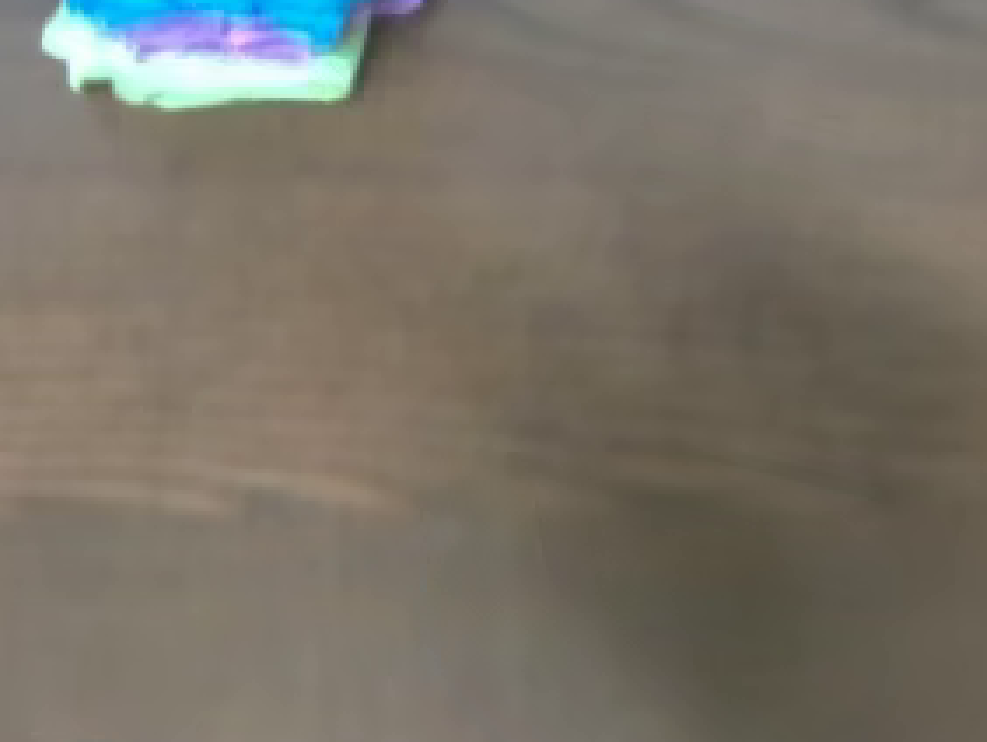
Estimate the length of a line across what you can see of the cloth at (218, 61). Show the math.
Real size: about 13.4 cm
Edges: (46, 54), (353, 68)
Size in the image = sqrt((353 - 46)^2 + (68 - 54)^2) = 307 px
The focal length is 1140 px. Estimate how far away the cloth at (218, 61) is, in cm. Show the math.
Distance from the camera = focal length * real size / size in the image = 1140 * 13.4 / 307 = 49.8 cm
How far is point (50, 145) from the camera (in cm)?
47.0
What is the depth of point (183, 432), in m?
0.41
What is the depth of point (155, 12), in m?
0.43
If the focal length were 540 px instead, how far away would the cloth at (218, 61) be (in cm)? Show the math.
Distance from the camera = focal length * real size / size in the image = 540 * 13.4 / 307 = 23.6 cm
